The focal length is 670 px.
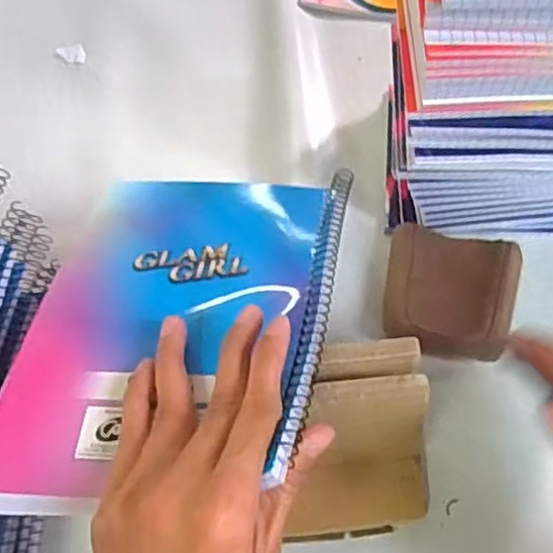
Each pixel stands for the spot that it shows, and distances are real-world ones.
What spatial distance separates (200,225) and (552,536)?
265mm

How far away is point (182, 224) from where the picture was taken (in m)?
0.386

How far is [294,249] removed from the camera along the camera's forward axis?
1.169 ft

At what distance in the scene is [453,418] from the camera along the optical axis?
402 millimetres

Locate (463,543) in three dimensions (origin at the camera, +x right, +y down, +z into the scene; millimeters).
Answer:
(107, 152, 379)

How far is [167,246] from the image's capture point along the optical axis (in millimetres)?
376

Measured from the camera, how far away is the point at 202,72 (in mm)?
596

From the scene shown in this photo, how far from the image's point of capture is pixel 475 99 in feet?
1.209

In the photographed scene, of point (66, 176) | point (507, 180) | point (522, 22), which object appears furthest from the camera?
point (66, 176)

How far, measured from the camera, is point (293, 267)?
13.67 inches

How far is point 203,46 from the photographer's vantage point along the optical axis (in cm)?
60.9

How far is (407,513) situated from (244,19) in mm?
452

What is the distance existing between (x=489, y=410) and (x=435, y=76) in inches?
7.90

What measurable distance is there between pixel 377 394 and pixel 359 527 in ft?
0.383

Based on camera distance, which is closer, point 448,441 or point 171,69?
point 448,441

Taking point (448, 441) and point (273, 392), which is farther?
point (448, 441)

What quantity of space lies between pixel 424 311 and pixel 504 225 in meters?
0.100

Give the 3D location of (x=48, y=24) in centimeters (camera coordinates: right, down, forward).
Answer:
(-21.0, -23.5, 63.9)

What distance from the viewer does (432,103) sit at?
371mm

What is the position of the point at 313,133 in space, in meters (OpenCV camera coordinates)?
(0.030, -0.117, 0.538)

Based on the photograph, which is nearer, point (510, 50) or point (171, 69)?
point (510, 50)

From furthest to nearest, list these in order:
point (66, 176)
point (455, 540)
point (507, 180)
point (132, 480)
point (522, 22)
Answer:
1. point (66, 176)
2. point (507, 180)
3. point (455, 540)
4. point (522, 22)
5. point (132, 480)

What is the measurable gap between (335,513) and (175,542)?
6.60 inches
